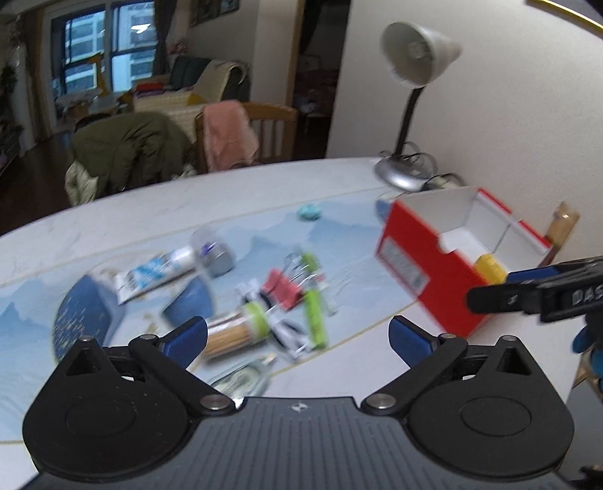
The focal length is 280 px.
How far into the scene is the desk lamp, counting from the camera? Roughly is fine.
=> The camera is 43 centimetres from the desk lamp.
